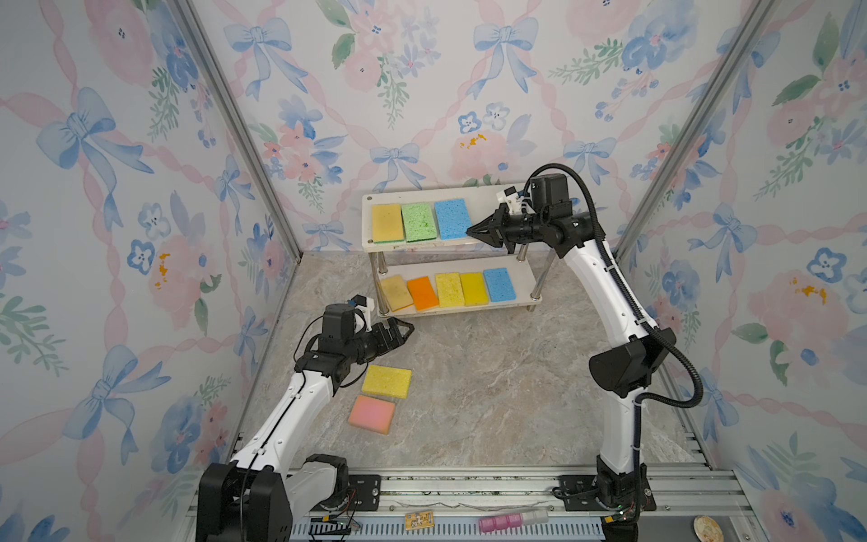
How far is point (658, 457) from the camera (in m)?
0.808
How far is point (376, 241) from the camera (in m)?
0.764
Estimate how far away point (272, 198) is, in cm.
105.4
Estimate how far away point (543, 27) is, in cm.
75.6
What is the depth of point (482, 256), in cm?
123.1
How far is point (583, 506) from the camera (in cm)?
73.8
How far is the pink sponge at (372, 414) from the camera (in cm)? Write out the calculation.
Endpoints: (351, 409), (392, 419)
Real span ~ 11.2 cm
Span in pixels = sqrt((392 - 351)**2 + (419 - 409)**2) = 42 px
Focal length ~ 340 px
Distance from the camera = focal length * real span / span in pixels = 340 * 11.2 / 42 = 90.7 cm
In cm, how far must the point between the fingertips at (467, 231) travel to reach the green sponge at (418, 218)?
12.0
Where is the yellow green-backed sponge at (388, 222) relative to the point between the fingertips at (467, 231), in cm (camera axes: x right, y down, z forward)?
-18.5, -2.5, 1.7
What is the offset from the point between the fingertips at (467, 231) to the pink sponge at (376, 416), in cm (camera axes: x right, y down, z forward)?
-22.4, 45.3, 7.9
